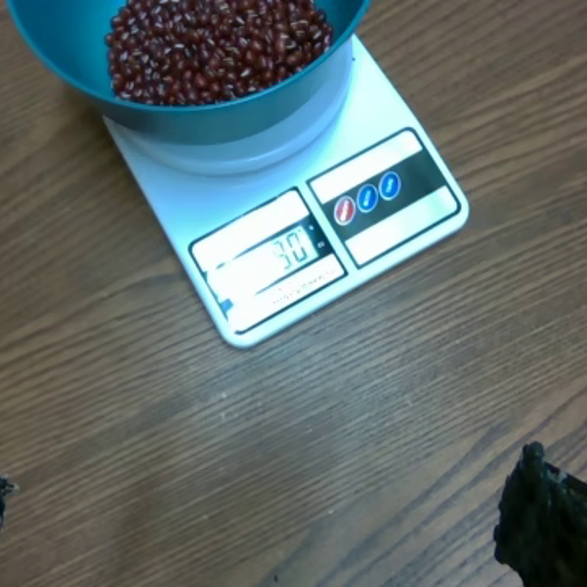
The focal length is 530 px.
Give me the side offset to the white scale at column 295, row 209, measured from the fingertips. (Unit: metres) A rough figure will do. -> right 0.02
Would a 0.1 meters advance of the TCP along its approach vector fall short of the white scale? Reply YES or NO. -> YES.
